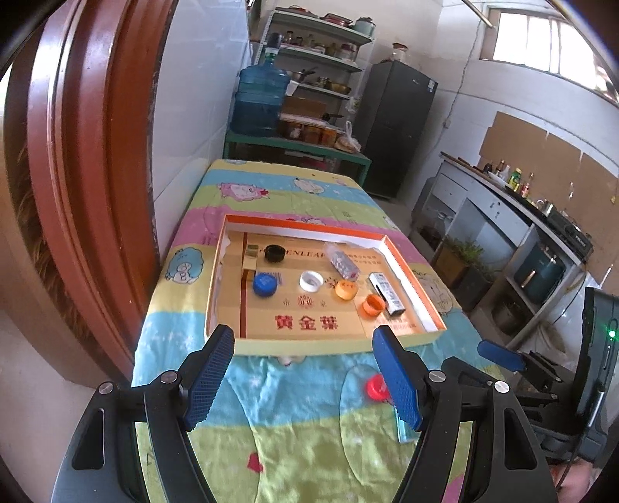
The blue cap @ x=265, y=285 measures 3.0 cm across.
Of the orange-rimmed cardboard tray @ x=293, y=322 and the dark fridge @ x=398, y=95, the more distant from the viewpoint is the dark fridge.
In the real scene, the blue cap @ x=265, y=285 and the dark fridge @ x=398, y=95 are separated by 232.6 cm, point to point.
